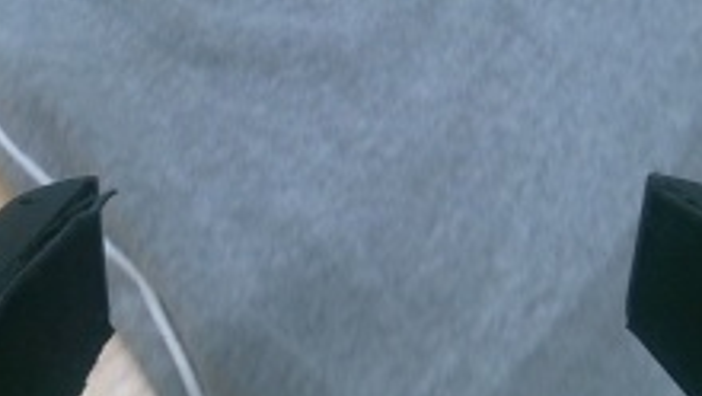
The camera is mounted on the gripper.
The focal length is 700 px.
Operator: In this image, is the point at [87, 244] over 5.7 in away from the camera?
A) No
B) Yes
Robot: A)
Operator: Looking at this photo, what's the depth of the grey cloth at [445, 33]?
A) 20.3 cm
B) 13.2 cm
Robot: A)
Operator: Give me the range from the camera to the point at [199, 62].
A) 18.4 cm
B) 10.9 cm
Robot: A)
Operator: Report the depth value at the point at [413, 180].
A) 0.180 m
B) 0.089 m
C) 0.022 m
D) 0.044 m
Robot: A)
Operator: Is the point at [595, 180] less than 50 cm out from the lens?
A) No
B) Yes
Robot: B)
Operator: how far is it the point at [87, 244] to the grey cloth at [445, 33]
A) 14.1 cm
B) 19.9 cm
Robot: A)
